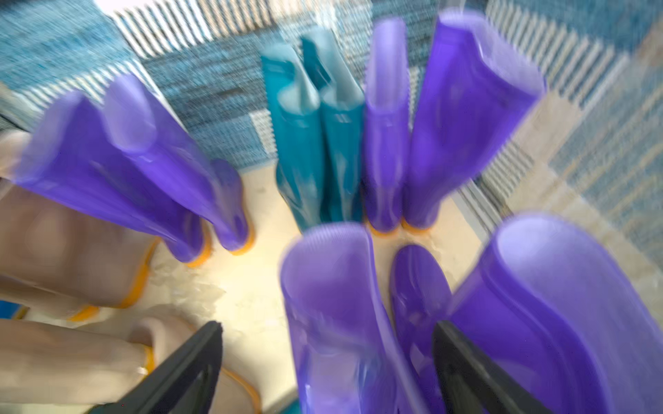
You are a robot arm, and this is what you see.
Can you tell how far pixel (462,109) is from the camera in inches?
Roughly 10.3 inches
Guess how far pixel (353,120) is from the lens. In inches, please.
Roughly 8.5 inches
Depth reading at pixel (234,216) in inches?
Roughly 16.4 inches
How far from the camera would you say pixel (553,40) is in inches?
Roughly 11.6 inches
